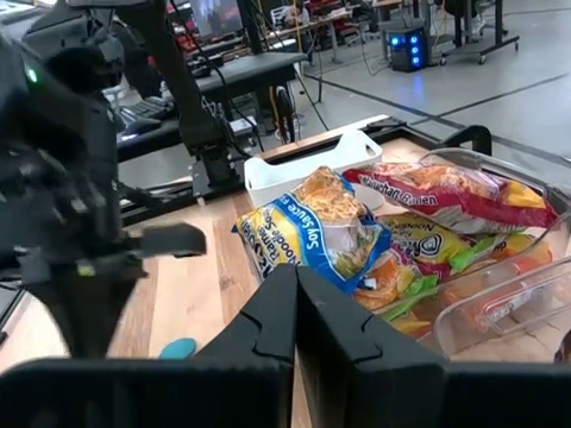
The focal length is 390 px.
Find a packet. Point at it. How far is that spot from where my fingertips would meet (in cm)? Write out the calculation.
Where the fingertips would meet: at (297, 282), depth ~ 10.9 cm
Packet: at (313, 230), depth ~ 29.4 cm
Forward = object depth - fingertip depth = 29.4 - 10.9 = 18.5 cm
Right of the fingertips ~ 3.0 cm
Down from the fingertips ~ -0.9 cm
Distance = sqrt(forward**2 + right**2 + down**2) = sqrt(18.5**2 + 3.0**2 + (-0.9)**2) = 18.8 cm
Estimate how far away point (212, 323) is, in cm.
43.8
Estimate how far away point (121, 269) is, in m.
0.29
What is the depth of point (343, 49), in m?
6.03
